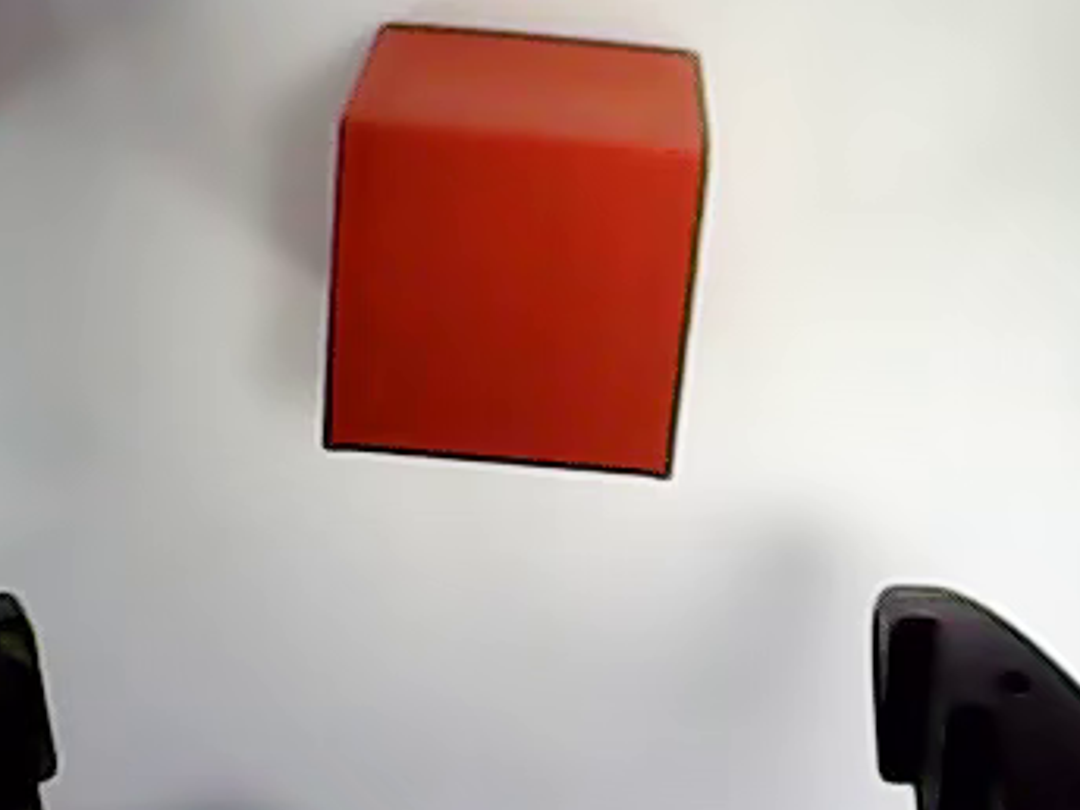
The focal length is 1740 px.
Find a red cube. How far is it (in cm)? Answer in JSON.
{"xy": [522, 174], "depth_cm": 8.9}
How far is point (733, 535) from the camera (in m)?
0.117
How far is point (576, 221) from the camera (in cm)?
9.0
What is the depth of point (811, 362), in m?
0.112
